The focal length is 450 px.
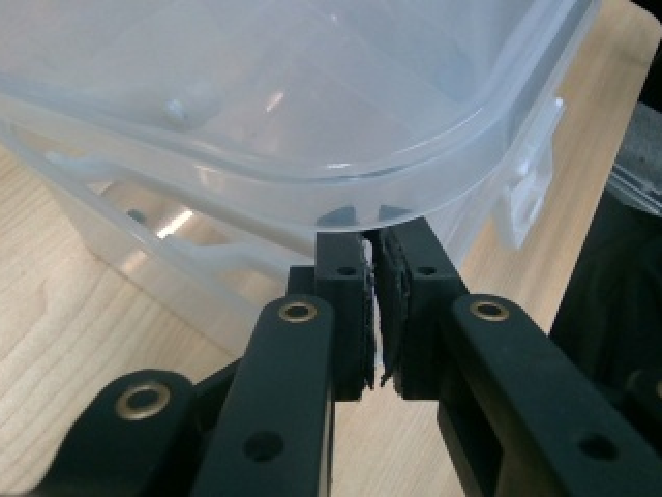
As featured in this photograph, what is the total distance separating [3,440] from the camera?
206 mm

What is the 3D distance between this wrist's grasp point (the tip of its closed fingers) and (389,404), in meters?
0.158

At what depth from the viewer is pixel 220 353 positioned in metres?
0.242

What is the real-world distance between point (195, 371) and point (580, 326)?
270 mm

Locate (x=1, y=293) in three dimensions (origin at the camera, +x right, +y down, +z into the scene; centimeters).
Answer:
(-17.2, 2.3, 23.3)

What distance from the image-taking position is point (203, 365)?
237 millimetres

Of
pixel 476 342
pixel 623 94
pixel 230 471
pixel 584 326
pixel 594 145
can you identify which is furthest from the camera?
pixel 623 94

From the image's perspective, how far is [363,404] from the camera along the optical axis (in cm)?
24.5

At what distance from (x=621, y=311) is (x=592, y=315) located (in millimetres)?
19

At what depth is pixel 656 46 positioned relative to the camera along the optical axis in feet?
1.495

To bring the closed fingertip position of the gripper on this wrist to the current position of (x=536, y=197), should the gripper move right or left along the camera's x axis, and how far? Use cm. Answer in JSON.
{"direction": "right", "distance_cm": 10.9}

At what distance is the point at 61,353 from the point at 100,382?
0.025 meters

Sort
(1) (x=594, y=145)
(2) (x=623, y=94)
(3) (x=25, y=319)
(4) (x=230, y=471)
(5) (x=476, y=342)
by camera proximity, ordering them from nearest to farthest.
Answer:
(4) (x=230, y=471) < (5) (x=476, y=342) < (3) (x=25, y=319) < (1) (x=594, y=145) < (2) (x=623, y=94)

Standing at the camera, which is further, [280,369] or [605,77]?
[605,77]

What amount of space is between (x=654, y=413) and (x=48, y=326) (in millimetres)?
256

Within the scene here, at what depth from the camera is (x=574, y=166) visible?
356mm

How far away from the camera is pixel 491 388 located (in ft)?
0.201

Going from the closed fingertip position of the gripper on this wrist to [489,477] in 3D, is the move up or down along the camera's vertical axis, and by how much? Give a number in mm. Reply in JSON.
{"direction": "down", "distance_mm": 26}

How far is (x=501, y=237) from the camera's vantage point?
0.811ft

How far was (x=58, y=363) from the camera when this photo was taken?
0.224 m

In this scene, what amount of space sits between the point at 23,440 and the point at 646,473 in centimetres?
24.8

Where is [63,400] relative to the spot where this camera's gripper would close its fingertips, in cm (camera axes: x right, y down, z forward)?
(-14.1, 6.6, 10.4)

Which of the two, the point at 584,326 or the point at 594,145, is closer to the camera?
the point at 584,326

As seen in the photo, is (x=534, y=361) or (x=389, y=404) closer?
(x=534, y=361)

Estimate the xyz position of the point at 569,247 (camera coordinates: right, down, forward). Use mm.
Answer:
(171, -1, 319)

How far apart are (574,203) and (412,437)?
8.57 inches

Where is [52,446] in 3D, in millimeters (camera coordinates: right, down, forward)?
(-130, 92, 209)
